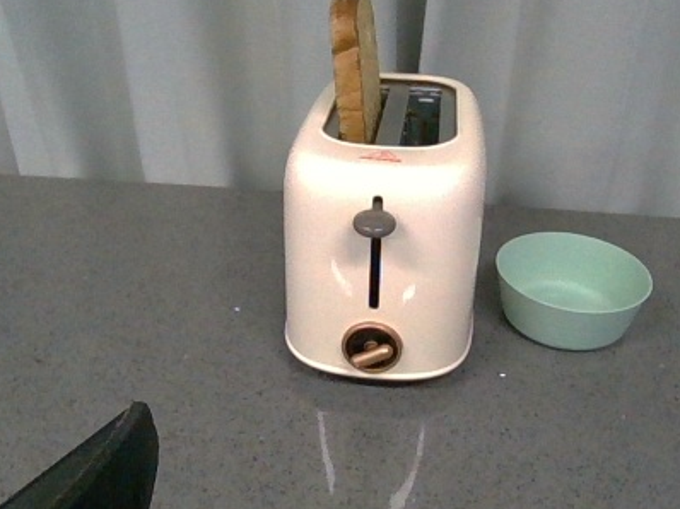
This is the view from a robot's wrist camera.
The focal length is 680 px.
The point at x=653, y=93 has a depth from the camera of sixty-seven centimetres.
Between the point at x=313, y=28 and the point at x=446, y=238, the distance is thirty-four centimetres.
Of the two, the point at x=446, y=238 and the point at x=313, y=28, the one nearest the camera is the point at x=446, y=238.
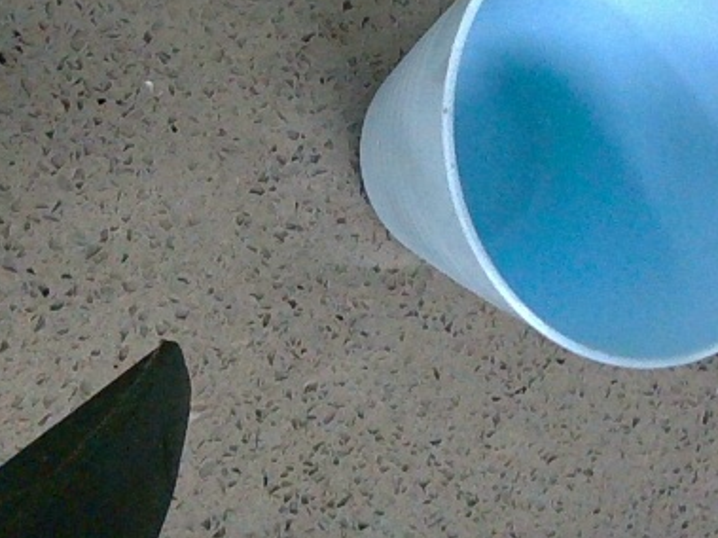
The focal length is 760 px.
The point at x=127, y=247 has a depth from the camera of seventeen centimetres.
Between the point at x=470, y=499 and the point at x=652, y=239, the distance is nine centimetres.
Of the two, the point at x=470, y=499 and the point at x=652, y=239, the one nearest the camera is the point at x=652, y=239.
